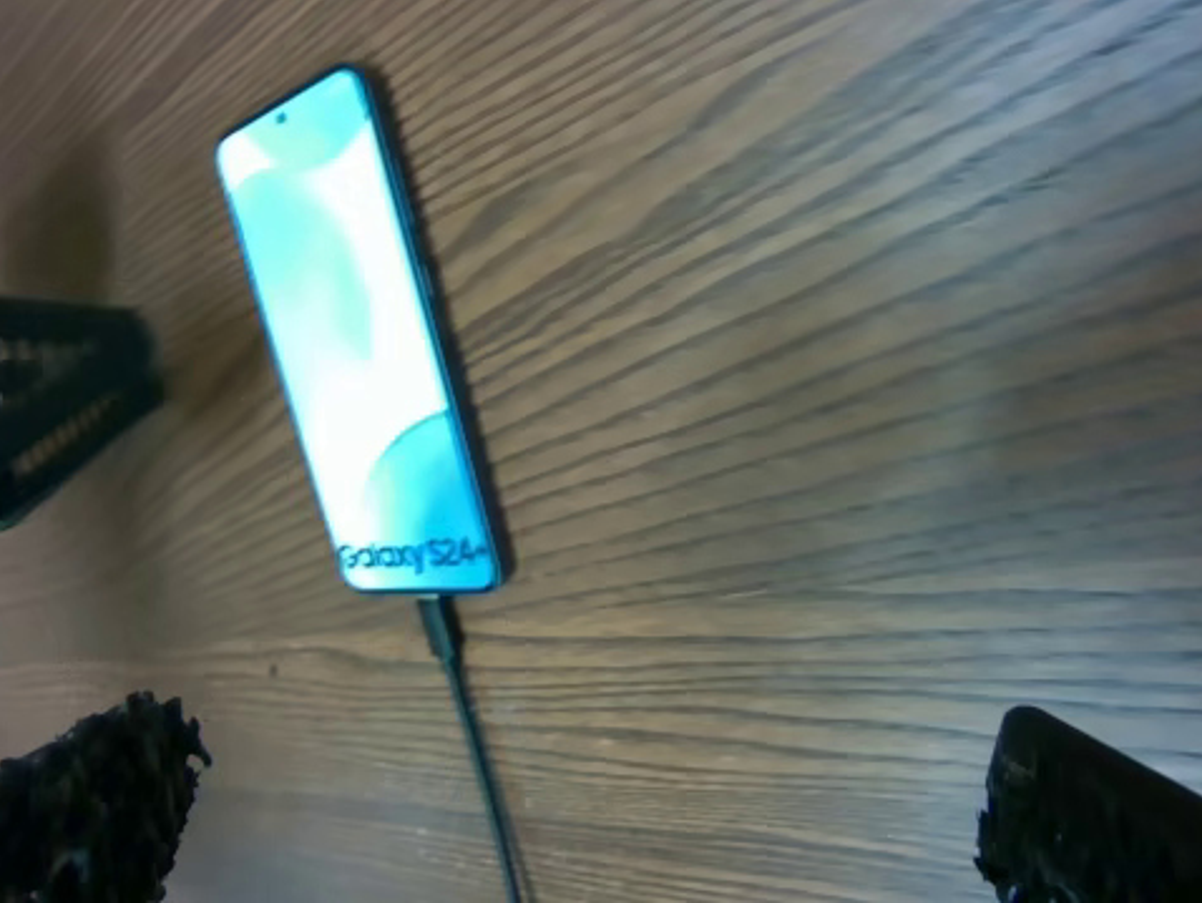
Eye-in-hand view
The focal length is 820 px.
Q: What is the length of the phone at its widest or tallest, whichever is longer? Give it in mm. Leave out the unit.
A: 156
